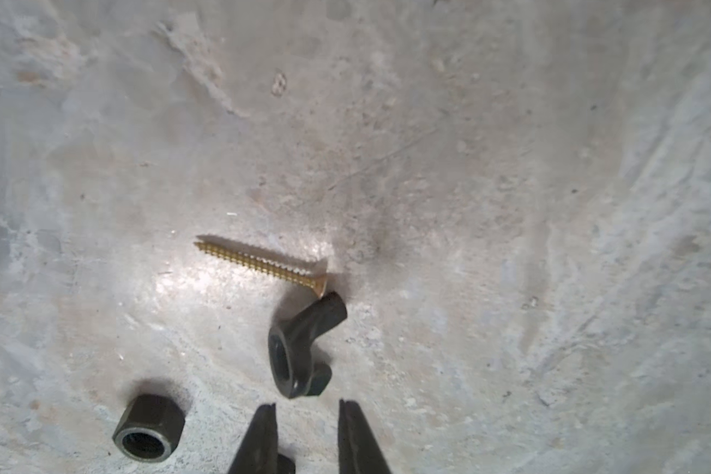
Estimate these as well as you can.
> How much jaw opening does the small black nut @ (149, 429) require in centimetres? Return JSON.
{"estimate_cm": 2.2}
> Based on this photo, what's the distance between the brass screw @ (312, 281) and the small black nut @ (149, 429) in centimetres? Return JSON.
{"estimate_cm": 7.8}
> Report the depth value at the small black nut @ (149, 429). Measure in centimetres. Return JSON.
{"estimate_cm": 12.6}
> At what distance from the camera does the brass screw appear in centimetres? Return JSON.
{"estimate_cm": 10.5}
